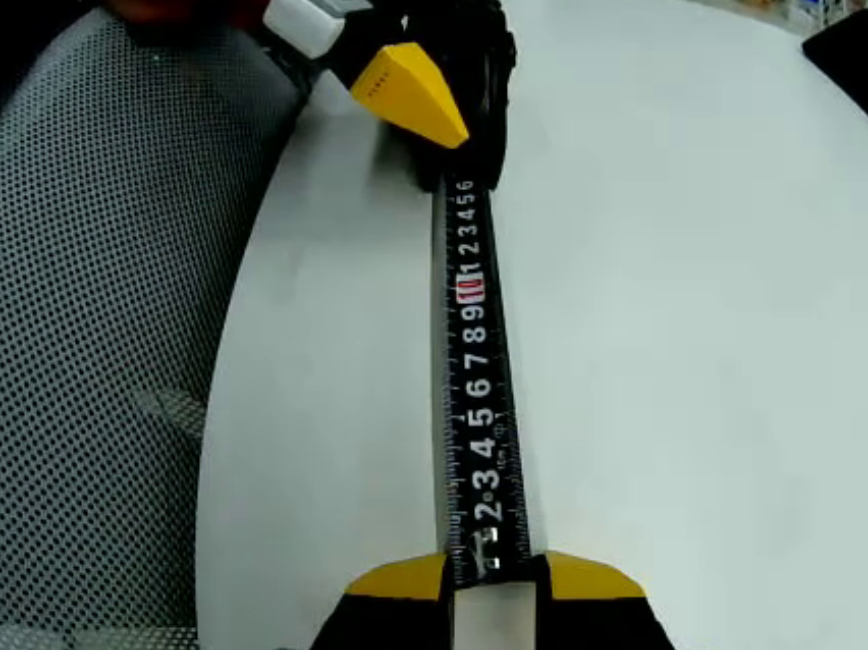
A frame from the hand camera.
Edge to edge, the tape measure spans 2.1 cm.
